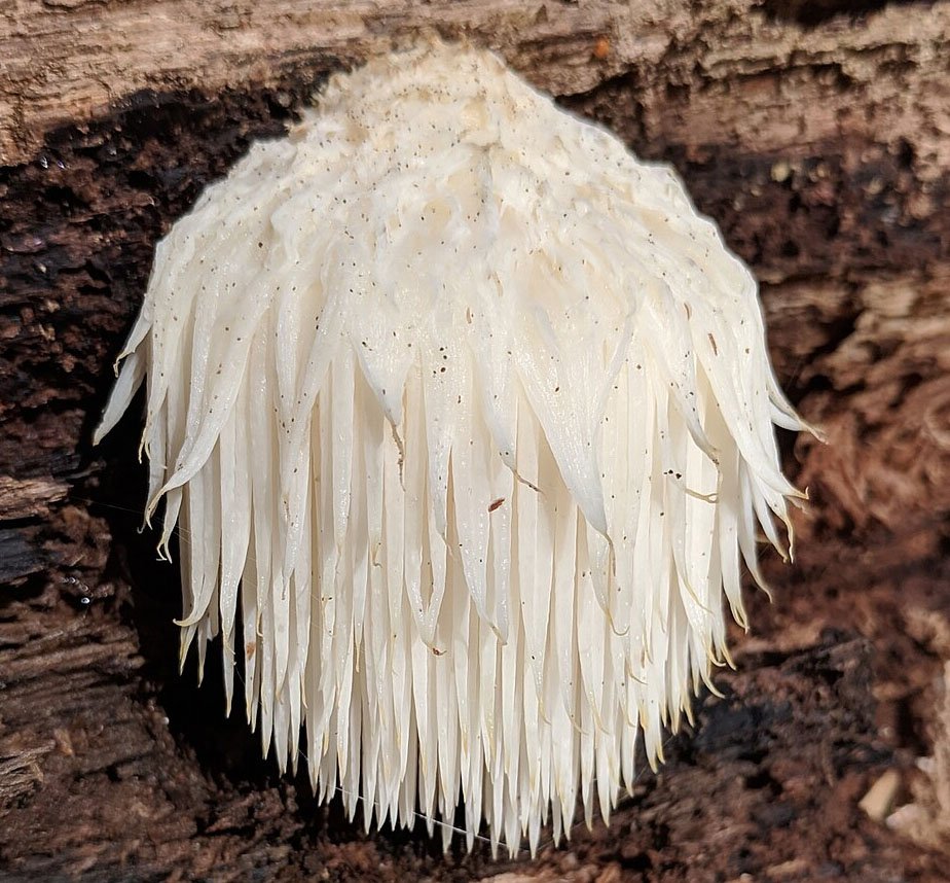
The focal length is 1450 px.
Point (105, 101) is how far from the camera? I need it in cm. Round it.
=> 24 cm
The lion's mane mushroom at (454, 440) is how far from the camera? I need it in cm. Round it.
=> 20 cm
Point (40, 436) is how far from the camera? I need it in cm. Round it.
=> 24 cm
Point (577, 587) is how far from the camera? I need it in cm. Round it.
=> 22 cm
